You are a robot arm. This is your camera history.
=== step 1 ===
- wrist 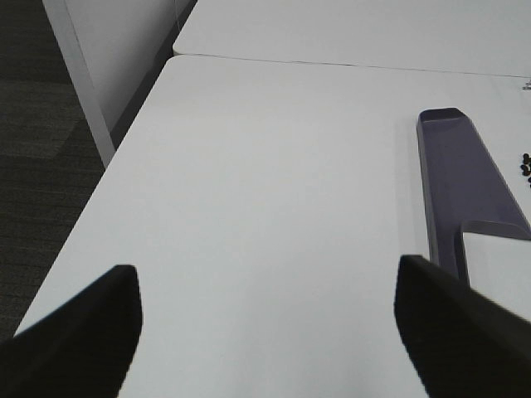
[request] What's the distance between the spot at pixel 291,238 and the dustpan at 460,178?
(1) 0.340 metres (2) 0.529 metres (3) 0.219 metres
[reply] 3
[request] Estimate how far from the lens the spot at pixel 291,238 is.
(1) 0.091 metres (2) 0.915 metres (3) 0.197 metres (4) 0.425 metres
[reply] 4
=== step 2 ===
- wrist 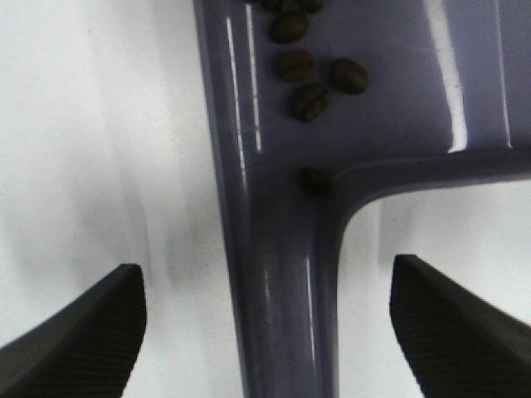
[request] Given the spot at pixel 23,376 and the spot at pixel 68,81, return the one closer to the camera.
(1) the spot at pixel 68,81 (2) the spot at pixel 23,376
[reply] 2
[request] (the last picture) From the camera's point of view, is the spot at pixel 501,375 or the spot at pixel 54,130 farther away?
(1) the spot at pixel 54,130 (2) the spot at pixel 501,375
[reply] 1
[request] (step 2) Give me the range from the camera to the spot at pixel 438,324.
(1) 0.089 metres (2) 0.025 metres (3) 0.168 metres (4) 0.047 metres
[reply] 1
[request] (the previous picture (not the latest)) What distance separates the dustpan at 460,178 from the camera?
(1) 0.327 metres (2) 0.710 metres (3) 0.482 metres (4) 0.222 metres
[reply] 3
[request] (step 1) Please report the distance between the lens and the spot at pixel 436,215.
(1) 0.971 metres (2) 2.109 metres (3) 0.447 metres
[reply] 3
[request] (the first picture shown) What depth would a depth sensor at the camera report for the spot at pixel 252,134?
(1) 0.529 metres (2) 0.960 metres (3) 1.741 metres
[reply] 1
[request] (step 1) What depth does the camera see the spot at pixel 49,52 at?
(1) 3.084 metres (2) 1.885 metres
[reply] 2
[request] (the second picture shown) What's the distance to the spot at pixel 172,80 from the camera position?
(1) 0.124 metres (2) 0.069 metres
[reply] 1
